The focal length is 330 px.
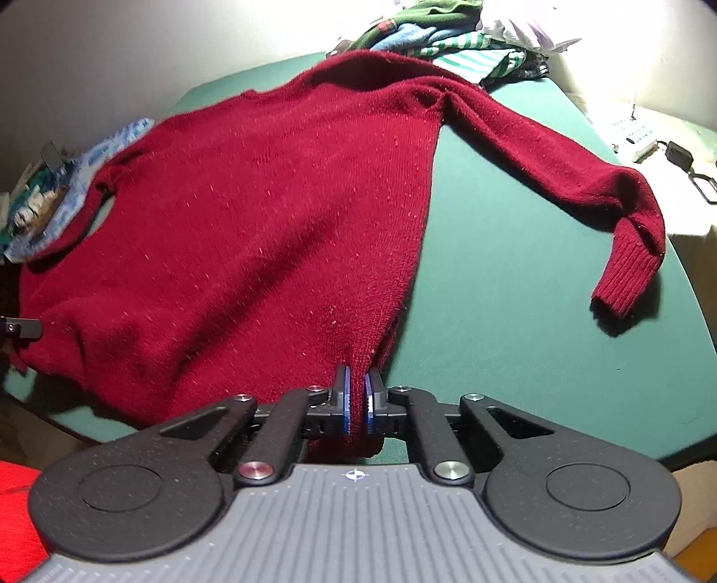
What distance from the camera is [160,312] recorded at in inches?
10.24

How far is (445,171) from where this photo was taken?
30.9cm

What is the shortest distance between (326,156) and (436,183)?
0.124 meters

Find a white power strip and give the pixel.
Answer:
[636, 134]

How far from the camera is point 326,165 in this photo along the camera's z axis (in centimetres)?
33.1

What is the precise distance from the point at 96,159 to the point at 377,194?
789mm

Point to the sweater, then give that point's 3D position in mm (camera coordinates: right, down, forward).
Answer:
(268, 215), at (-81, -74, 308)

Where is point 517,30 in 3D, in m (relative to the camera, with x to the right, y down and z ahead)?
(0.244, -0.391, 0.338)

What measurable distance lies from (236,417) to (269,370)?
0.148 meters

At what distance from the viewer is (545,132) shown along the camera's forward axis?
313 mm

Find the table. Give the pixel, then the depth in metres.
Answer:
(515, 292), 0.228 metres

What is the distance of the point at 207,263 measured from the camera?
29.2cm

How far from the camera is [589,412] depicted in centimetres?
17.0

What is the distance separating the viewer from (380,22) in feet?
1.274

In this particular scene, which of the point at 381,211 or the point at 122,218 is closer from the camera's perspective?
the point at 381,211

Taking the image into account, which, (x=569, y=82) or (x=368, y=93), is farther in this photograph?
(x=569, y=82)

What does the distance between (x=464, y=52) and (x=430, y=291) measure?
0.381 metres

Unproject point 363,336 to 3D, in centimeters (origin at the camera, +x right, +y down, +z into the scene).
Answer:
(0.6, 2.8, 21.9)

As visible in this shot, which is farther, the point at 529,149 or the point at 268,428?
the point at 529,149

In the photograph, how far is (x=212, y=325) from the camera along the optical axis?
241 millimetres
